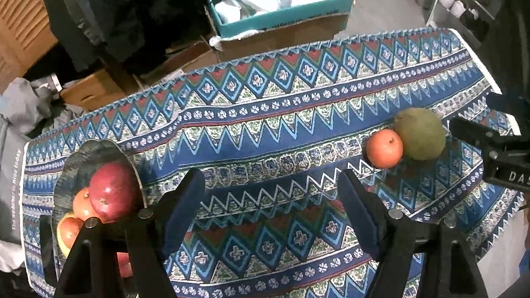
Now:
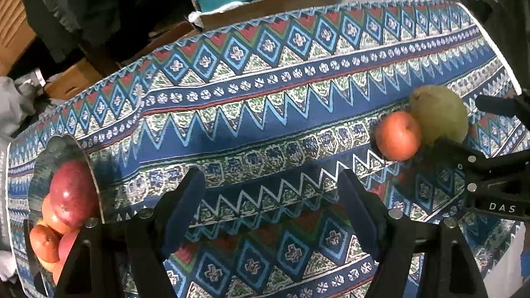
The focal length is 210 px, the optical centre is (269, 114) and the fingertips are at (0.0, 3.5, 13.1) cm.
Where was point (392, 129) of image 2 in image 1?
[380, 143]
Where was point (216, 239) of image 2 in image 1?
[240, 225]
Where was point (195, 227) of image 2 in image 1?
[224, 216]
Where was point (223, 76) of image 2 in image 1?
[247, 99]
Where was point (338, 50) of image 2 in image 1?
[339, 79]
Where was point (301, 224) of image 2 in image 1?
[306, 215]
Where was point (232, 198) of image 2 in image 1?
[254, 194]
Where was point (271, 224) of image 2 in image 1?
[284, 214]
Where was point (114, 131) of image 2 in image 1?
[148, 139]
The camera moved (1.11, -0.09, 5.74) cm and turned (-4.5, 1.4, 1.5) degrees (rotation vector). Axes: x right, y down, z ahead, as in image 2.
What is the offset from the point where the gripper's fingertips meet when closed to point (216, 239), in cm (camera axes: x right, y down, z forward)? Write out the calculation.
In image 1: (240, 225)
Lens distortion: too large to triangulate
Estimated depth ≈ 14.3 cm
Right of the camera ≈ -4.3 cm
Down from the camera ≈ 10.0 cm
From the fingertips = (right, down, depth) − fingertips = (-4.3, 10.0, 14.3) − (0.0, 3.5, 13.1) = (-4.3, 6.5, 1.2) cm
Between the fingers? no
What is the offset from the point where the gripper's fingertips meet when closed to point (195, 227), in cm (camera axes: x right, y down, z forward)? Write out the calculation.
In image 1: (224, 216)
Lens distortion: too large to triangulate
Estimated depth ≈ 14.5 cm
Right of the camera ≈ -6.0 cm
Down from the camera ≈ 9.1 cm
From the fingertips = (right, down, depth) − fingertips = (-6.0, 9.1, 14.5) − (0.0, 3.5, 13.1) = (-6.0, 5.6, 1.4) cm
Between the fingers? no
